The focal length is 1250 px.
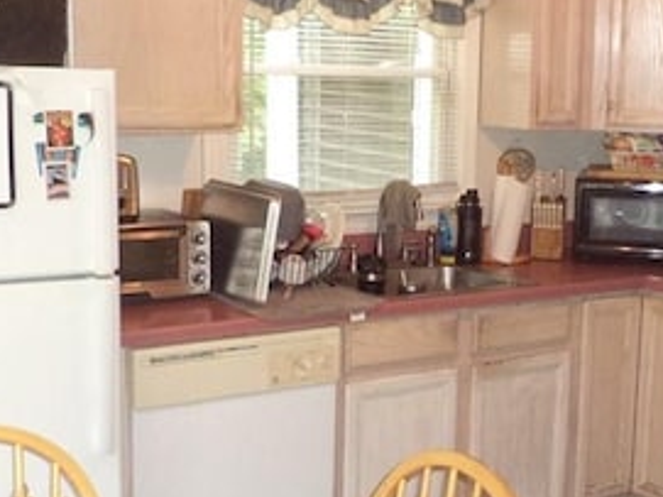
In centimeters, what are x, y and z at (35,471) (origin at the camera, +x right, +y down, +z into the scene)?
(-73, 55, 321)

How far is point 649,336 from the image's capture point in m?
4.21

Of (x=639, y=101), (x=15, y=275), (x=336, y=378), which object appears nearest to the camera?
(x=15, y=275)

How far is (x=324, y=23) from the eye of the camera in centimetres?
425

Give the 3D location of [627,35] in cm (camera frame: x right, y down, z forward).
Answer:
(105, -76, 442)

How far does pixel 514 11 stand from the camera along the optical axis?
14.5 feet

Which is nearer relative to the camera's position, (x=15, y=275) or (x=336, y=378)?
(x=15, y=275)

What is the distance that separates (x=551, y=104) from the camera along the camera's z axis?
444 cm

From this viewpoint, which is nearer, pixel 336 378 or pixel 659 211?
pixel 336 378

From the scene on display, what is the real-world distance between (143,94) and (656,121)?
1864 millimetres

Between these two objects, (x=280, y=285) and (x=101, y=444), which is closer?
(x=101, y=444)

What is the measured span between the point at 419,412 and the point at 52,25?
154 centimetres

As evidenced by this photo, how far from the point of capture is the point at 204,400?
11.4 ft

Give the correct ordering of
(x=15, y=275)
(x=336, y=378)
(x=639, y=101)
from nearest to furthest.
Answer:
1. (x=15, y=275)
2. (x=336, y=378)
3. (x=639, y=101)

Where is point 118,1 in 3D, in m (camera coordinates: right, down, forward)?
(-0.57, -0.67, 3.55)

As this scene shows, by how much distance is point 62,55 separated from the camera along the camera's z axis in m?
3.41

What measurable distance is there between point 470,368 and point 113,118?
1433mm

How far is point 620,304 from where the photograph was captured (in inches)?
166

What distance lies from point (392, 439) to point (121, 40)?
1404 millimetres

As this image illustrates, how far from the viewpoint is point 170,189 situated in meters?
4.03

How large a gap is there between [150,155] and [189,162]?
127 millimetres

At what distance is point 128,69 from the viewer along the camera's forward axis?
142 inches

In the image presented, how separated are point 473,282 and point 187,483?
1214mm
